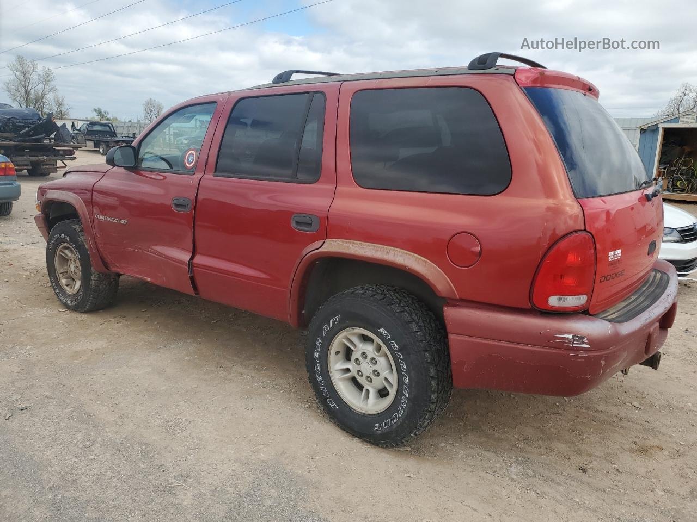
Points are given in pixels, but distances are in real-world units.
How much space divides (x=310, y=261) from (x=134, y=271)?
1.91 metres

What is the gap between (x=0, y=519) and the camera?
2.21m

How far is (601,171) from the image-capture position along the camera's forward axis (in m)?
2.53

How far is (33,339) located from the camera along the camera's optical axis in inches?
162

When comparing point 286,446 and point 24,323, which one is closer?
point 286,446

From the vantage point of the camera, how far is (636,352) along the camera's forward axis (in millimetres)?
2547

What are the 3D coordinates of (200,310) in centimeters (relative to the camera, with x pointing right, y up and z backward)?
(-139, -46, -495)

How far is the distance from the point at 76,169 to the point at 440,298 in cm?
370

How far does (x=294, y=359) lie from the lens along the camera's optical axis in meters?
3.97

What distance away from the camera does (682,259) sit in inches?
225

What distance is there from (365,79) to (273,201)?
0.87 meters

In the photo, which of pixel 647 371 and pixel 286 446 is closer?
pixel 286 446

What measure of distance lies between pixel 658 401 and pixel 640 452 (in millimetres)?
750

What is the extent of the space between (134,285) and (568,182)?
188 inches

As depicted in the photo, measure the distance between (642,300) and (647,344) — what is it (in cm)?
23

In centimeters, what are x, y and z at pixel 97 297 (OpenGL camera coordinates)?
(-220, -32, -463)

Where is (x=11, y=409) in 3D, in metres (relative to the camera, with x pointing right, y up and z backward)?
(-1.97, -0.86, -3.07)

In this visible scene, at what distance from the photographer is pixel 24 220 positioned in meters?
9.39

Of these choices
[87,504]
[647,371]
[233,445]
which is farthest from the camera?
[647,371]

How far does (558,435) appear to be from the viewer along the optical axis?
3027mm

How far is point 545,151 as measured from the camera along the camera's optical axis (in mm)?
2301

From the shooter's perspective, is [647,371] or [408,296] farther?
[647,371]

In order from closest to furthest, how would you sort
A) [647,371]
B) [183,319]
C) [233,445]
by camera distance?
[233,445], [647,371], [183,319]
